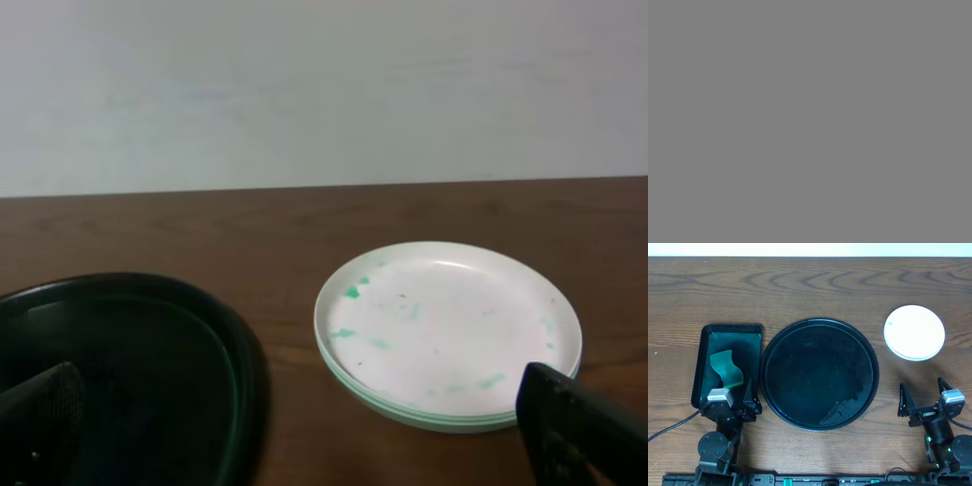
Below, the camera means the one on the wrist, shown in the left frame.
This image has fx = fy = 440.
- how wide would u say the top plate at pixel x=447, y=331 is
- 17.7 centimetres
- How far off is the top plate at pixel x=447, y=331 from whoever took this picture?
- 32.8 centimetres
